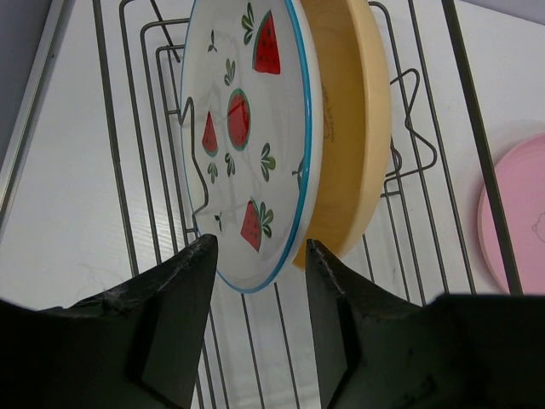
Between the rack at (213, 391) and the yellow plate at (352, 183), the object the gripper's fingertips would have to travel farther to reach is the rack.
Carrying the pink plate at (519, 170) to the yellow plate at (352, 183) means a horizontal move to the left in the frame.
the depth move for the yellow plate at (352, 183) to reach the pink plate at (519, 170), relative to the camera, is farther
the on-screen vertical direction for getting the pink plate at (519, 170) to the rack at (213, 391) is down
